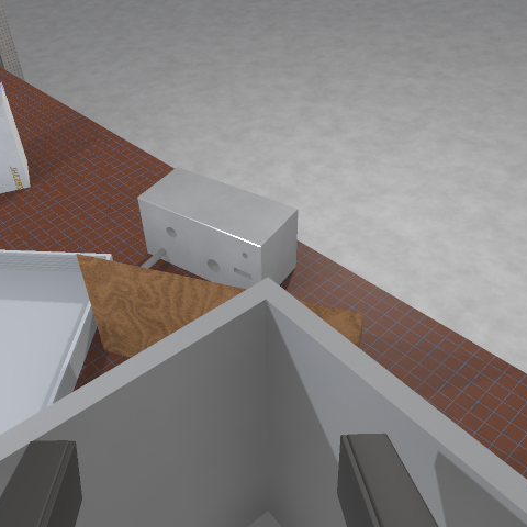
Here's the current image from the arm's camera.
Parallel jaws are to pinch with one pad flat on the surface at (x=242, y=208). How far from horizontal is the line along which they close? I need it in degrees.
90

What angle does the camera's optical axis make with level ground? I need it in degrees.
42

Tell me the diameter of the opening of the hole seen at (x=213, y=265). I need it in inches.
0.4

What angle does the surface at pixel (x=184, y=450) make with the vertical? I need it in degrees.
0

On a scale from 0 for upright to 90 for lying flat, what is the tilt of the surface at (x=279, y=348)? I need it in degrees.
0

